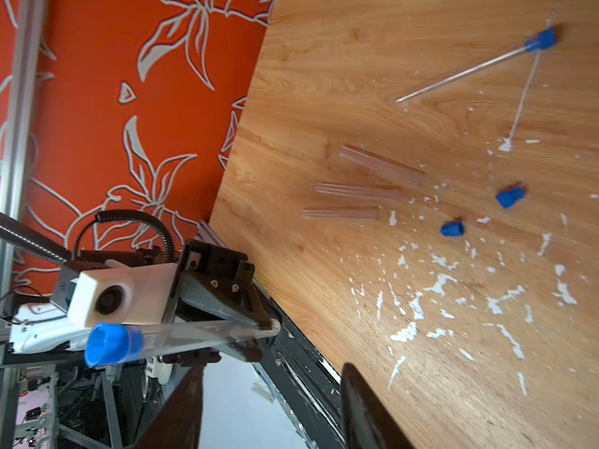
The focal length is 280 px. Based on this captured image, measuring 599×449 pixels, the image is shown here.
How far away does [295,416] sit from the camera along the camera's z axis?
0.482m

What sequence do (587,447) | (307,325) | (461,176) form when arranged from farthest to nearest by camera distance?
1. (307,325)
2. (461,176)
3. (587,447)

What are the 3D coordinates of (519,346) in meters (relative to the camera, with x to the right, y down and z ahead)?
(0.213, 0.111, 0.300)

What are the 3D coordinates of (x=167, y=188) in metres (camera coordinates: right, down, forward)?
(-0.349, -0.088, 0.703)

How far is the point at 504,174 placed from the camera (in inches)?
12.68

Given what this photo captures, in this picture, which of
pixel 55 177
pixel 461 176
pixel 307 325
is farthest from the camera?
pixel 55 177

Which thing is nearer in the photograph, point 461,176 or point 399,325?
point 461,176

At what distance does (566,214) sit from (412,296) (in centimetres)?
16.5

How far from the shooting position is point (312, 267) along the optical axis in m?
0.495

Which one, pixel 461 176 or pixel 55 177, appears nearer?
pixel 461 176

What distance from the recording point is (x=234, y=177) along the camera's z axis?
70.8cm

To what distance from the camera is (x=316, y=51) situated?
544mm

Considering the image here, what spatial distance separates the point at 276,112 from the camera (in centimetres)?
61.3

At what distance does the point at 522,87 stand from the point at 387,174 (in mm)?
160

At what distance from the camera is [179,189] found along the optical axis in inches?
28.58

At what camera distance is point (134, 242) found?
27.71 inches

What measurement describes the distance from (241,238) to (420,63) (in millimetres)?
460

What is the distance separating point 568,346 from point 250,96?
68.2cm

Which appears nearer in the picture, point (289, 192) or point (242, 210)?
point (289, 192)

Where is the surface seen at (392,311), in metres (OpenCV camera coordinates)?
(0.121, 0.107, 0.389)

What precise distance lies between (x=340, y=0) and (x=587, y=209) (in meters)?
0.473

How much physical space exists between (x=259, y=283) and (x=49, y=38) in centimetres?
58.1

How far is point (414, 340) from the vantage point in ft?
1.202
